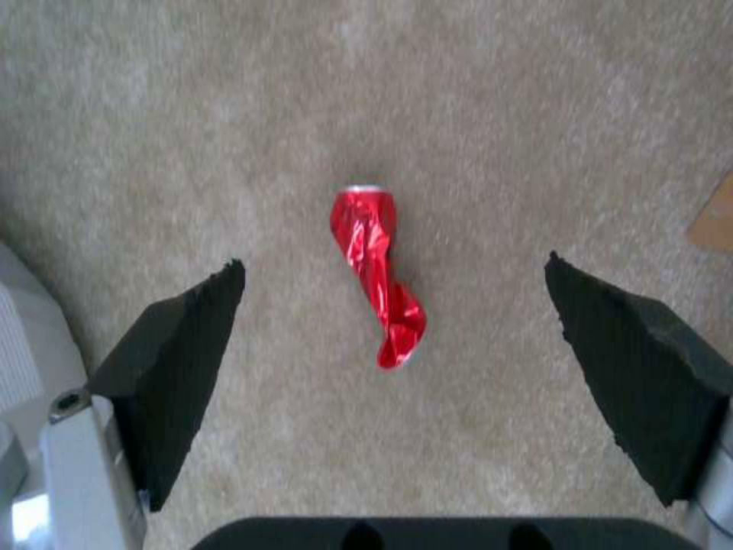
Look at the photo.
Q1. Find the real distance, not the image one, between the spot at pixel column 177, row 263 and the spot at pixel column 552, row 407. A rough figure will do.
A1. Approximately 42 centimeters

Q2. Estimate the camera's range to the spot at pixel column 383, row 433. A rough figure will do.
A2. Approximately 41 centimeters

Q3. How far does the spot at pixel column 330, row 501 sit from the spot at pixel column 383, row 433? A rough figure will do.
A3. Approximately 9 centimeters

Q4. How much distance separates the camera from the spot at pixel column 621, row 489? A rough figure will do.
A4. Approximately 40 centimeters

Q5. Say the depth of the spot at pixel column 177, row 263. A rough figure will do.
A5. Approximately 40 centimeters

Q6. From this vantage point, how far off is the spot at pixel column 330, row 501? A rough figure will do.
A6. Approximately 42 centimeters

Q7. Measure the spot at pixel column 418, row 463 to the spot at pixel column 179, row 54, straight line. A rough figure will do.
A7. Approximately 41 centimeters

